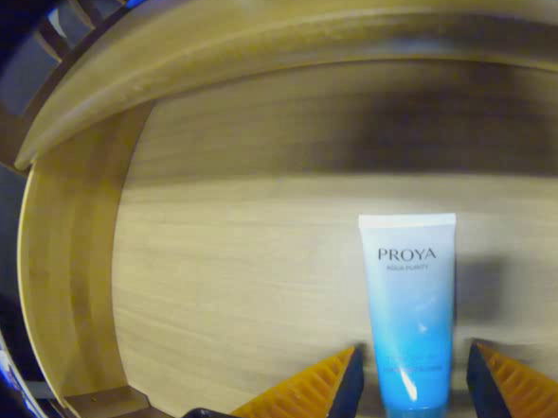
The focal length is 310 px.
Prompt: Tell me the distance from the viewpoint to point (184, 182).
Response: 20.3 centimeters

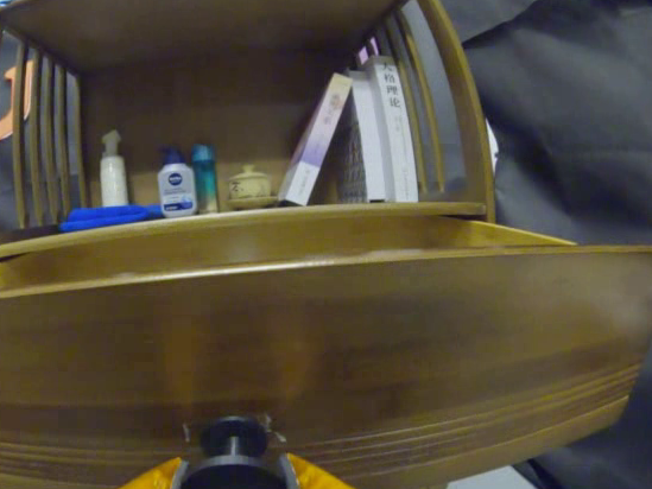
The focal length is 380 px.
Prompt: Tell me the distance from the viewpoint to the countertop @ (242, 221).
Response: 33.5 centimeters

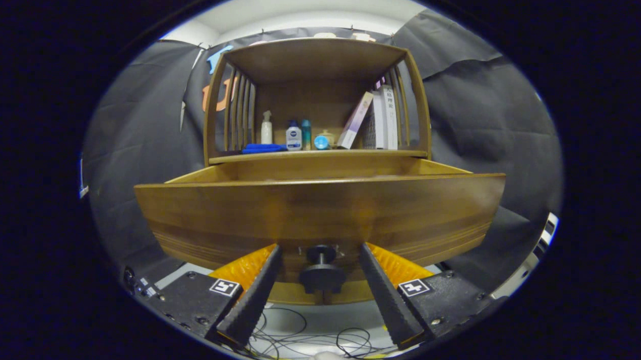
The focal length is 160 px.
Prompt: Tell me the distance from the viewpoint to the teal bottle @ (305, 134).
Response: 62.8 centimeters

